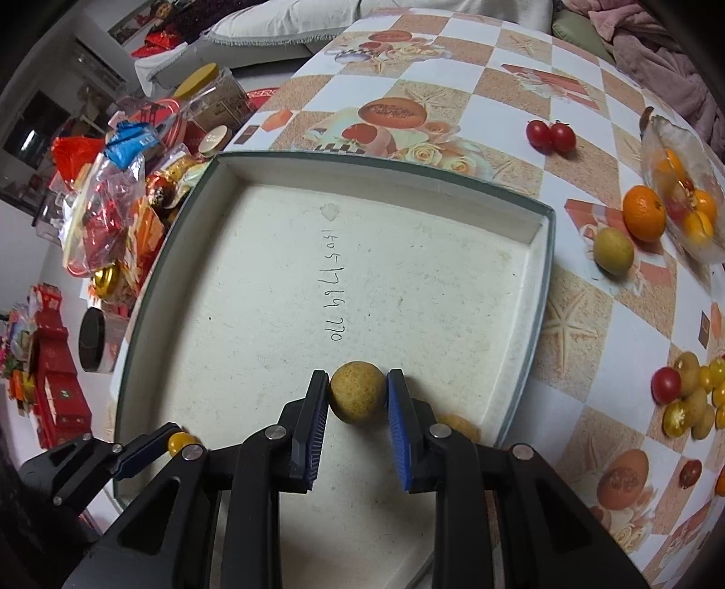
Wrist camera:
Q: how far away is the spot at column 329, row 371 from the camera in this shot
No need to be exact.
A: 0.14 m
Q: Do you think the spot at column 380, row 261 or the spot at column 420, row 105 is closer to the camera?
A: the spot at column 380, row 261
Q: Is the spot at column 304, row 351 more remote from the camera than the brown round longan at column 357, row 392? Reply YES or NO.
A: YES
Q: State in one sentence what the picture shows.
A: The picture shows a black two-fingered gripper grasping a small brown fruit above a white tray on a table scattered with other fruit.
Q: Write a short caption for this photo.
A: Gripper holding a small round brown fruit
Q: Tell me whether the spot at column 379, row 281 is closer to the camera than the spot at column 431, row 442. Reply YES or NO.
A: NO
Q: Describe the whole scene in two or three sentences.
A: A black gripper holds a round brown fruit over a white tray with a dark rim and handwritten digits on it. The tray sits on a table with a checkered tablecloth, with small red, yellow and brown fruits and an orange to the right. Packaged goods and jars are cluttered to the left, and a light-coloured sofa or bed is at the top.
